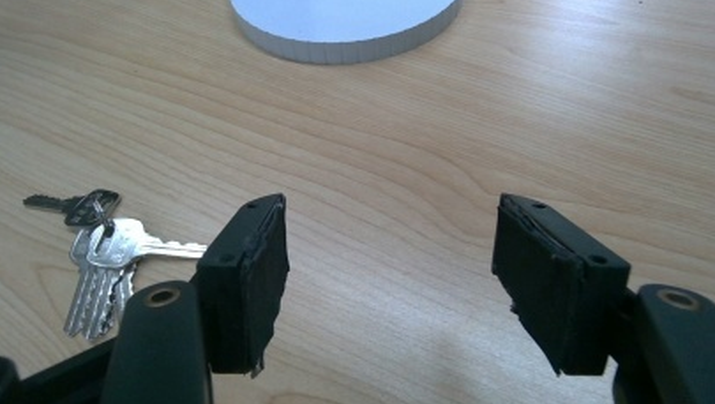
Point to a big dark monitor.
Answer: Big dark monitor not found
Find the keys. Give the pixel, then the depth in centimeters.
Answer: <103, 253>, 17.2 cm
